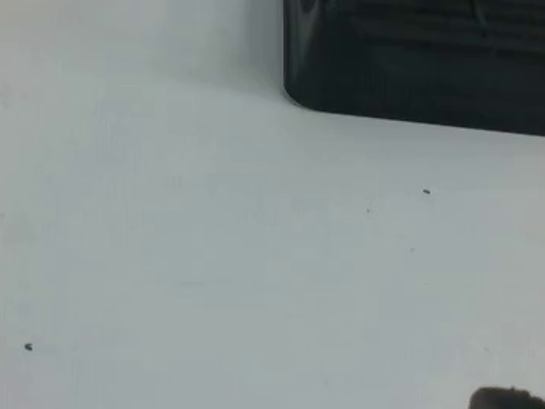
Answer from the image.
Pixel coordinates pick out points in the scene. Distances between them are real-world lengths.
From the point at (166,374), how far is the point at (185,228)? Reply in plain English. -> Going straight from the point at (166,374) to the point at (185,228) covers 2.7 in.
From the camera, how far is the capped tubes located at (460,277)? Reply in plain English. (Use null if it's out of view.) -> null
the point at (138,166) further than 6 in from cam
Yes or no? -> Yes
